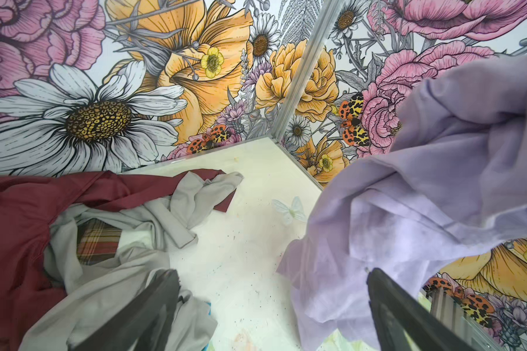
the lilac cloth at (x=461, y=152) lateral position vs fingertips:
5.7 inches to the right
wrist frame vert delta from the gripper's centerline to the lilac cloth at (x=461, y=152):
1.2 inches up
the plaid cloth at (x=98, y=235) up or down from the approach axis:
down
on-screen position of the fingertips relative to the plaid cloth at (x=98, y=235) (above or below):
below
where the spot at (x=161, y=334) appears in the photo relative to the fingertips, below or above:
below
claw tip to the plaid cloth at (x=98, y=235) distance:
16.5 inches
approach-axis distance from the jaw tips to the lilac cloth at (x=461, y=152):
3.0 inches
